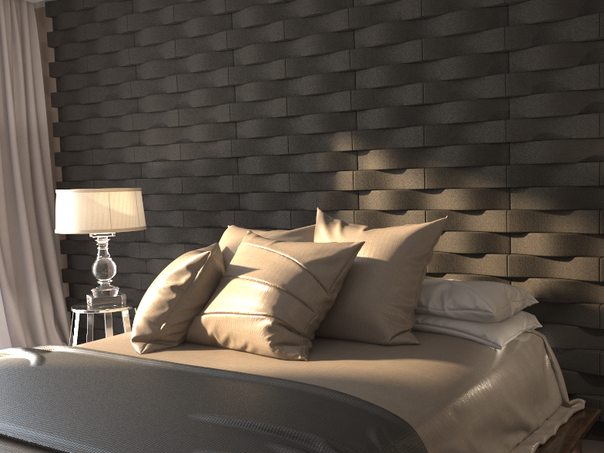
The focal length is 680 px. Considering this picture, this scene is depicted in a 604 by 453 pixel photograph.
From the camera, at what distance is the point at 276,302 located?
8.01 feet

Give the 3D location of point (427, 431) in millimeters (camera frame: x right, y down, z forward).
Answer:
(350, 573, 1865)

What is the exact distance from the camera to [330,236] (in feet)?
9.19

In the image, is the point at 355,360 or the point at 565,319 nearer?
the point at 355,360

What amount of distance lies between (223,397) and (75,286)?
3150mm

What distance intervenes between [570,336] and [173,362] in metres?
1.65

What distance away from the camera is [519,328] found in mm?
2679

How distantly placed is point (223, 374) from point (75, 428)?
49 cm

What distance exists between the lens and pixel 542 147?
281 cm

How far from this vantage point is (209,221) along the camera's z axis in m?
4.05

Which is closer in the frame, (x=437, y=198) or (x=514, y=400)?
(x=514, y=400)

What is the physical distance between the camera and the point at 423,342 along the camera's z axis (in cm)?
254

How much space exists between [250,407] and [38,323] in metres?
3.16

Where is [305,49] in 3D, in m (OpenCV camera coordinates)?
(0.02, -0.91, 3.53)

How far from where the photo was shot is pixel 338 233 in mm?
2787

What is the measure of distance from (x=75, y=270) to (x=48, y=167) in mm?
734

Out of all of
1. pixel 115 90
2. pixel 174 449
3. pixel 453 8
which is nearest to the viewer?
pixel 174 449

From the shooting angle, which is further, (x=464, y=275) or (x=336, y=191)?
(x=336, y=191)

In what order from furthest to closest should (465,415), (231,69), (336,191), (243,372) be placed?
(231,69) → (336,191) → (243,372) → (465,415)

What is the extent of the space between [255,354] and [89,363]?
0.56m

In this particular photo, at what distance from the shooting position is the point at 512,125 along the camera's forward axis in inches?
114

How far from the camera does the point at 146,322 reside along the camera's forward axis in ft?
8.72

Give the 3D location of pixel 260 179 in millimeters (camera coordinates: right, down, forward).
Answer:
(-227, -261, 3798)
